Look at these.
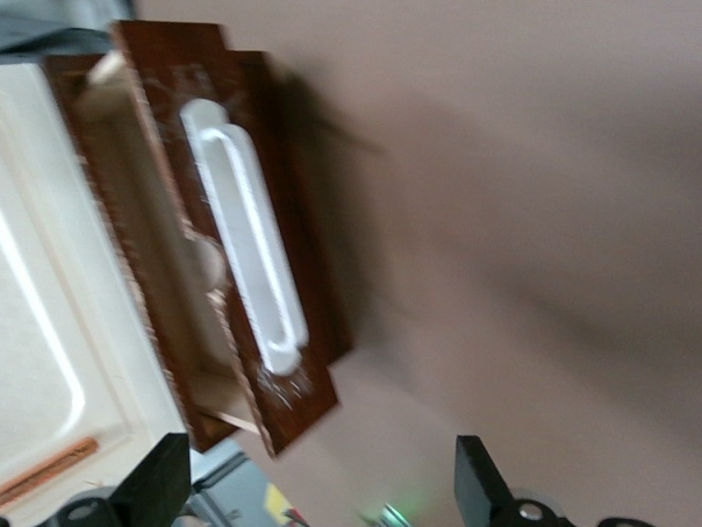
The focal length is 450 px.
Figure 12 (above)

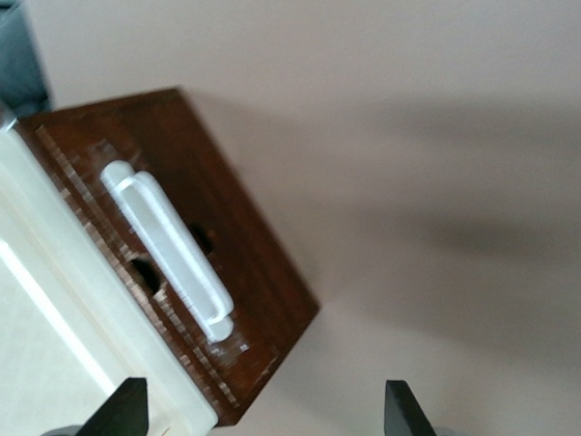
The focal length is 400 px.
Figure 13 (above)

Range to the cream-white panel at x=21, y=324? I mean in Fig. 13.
Around 310 millimetres.
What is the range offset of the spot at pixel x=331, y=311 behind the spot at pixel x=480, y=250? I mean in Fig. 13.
Around 141 millimetres.
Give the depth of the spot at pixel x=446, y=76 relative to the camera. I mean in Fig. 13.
Around 367 millimetres.
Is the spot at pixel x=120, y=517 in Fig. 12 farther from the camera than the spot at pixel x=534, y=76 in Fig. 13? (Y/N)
N.
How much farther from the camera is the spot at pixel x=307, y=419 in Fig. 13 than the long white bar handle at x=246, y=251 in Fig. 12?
365 millimetres.
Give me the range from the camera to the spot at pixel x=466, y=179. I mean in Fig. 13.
Around 397 millimetres.
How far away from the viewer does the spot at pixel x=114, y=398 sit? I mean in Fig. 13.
Around 125 millimetres.
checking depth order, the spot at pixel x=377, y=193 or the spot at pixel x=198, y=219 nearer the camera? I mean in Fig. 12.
The spot at pixel x=198, y=219.
